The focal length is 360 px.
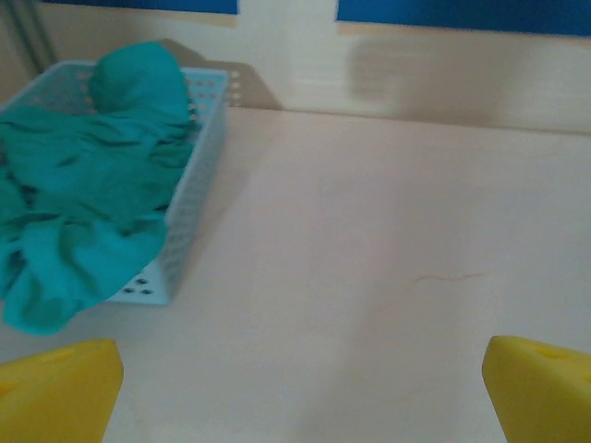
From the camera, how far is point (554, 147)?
0.512 meters

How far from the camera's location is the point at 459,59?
0.490 meters

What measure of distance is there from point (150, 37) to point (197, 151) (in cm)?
26.7

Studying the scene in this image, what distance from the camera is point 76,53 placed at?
0.501 meters

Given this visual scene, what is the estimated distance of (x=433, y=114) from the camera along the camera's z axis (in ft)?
1.797

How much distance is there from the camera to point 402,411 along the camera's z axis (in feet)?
0.843

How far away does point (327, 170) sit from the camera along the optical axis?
0.449m

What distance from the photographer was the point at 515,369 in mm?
82

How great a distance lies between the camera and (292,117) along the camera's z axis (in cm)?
53.1

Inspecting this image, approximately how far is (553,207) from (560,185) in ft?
0.165

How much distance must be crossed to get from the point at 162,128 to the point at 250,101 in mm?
168

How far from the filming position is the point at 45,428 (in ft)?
0.227

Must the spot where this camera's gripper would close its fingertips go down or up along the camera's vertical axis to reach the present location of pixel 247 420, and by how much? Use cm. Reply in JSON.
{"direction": "down", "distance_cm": 10.2}

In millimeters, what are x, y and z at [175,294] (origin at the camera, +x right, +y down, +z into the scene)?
(-104, 64, 314)

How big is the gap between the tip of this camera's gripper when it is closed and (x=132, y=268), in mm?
177

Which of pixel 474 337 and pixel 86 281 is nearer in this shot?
pixel 86 281

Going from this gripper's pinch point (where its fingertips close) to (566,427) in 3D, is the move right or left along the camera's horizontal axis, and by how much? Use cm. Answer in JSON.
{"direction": "right", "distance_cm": 4.9}

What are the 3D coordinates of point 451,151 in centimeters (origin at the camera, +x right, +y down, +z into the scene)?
(21.1, -9.4, 49.1)

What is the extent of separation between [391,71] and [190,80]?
27.3 cm

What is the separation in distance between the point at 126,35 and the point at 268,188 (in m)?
0.294

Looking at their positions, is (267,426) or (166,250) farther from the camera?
(166,250)

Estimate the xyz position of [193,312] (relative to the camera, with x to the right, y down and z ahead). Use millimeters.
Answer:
(-86, 77, 304)

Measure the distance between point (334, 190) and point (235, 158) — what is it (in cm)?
13.2

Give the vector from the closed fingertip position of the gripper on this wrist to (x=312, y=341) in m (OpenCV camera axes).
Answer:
(0.012, 0.062, 0.197)

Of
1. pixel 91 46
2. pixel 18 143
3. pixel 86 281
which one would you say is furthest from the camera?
pixel 91 46

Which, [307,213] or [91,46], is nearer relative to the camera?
[307,213]

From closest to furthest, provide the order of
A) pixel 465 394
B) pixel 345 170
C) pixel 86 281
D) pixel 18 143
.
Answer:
1. pixel 86 281
2. pixel 465 394
3. pixel 18 143
4. pixel 345 170
